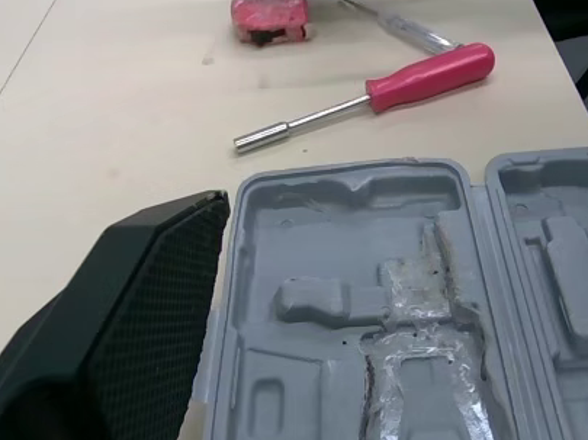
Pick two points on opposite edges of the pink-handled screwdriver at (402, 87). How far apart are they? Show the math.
Physical size ≈ 17.2 cm
Opposite edges: (236, 146), (493, 55)
Size in the image = √((493 − 236)² + (146 − 55)²) = 273 px
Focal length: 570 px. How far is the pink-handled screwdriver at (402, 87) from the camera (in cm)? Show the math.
Distance = focal length × physical size / size in the image = 570 × 17.2 / 273 = 35.9 cm
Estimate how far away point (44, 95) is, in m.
0.409
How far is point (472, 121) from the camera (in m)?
0.352
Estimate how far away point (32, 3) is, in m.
0.505
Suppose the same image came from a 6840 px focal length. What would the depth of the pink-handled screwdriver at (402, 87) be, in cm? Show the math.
Distance = focal length × physical size / size in the image = 6840 × 17.2 / 273 = 430.9 cm
